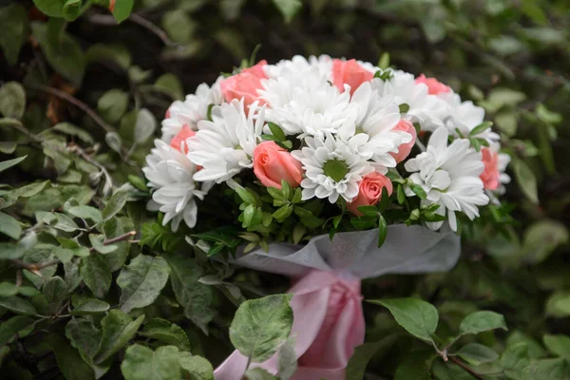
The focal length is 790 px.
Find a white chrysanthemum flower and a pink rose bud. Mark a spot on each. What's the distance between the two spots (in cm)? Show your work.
White chrysanthemum flower: pixel (449, 177), depth ≈ 58.0 cm
Pink rose bud: pixel (275, 165), depth ≈ 54.8 cm
Gap across the image ≈ 12.7 cm
Depth gap = 58.0 − 54.8 = 3.2 cm
Total distance = √(gap across the image² + depth gap²) = √(12.7² + 3.2²) = 13.1 cm
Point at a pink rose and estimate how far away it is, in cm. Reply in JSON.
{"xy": [244, 85], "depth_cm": 59.9}
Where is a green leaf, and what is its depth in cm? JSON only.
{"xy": [190, 290], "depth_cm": 59.6}
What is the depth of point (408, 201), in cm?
58.2
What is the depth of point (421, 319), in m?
0.590
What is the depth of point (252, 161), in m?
0.565
